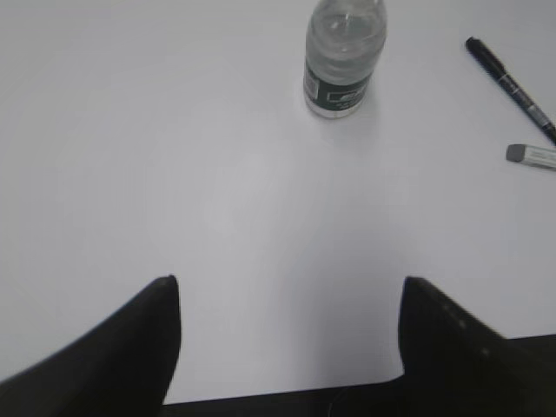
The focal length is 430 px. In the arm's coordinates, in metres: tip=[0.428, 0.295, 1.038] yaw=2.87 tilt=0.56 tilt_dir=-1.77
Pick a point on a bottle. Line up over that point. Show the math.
Bottle: at (346, 32)
Spot straight below the gripper: (295, 288)
Error right in the picture ≈ 0.036 m
Error up in the picture ≈ 0.173 m
Picture right, in the arm's axes = (cos(yaw), sin(yaw)) = (cos(2.87), sin(2.87)) = (-0.963, 0.268)
Picture up, in the arm's axes = (-sin(yaw), cos(yaw)) = (-0.268, -0.963)
Move = error right · picture right + error up · picture up = 0.036 · (-0.963, 0.268) + 0.173 · (-0.268, -0.963) = (-0.081, -0.157) m
Target = tip + move = (0.428, 0.295) + (-0.081, -0.157) = (0.347, 0.138) m
Length of the move = √((-0.081)² + (-0.157)²) = 0.177 m
Lined up before the move (within 0.02 m)? 0.177 ≥ 0.02, so no
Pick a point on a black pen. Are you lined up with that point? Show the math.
Black pen: at (478, 48)
Spot straight below the gripper: (295, 288)
Error right in the picture ≈ 0.176 m
Error up in the picture ≈ 0.226 m
Picture right, in the arm's axes = (cos(yaw), sin(yaw)) = (cos(2.87), sin(2.87)) = (-0.963, 0.268)
Picture up, in the arm's axes = (-sin(yaw), cos(yaw)) = (-0.268, -0.963)
Move = error right · picture right + error up · picture up = 0.176 · (-0.963, 0.268) + 0.226 · (-0.268, -0.963) = (-0.230, -0.170) m
Target = tip + move = (0.428, 0.295) + (-0.230, -0.170) = (0.198, 0.125) m
Length of the move = √((-0.230)² + (-0.170)²) = 0.286 m
Lined up (within 0.02 m)? 0.286 ≥ 0.02, so no
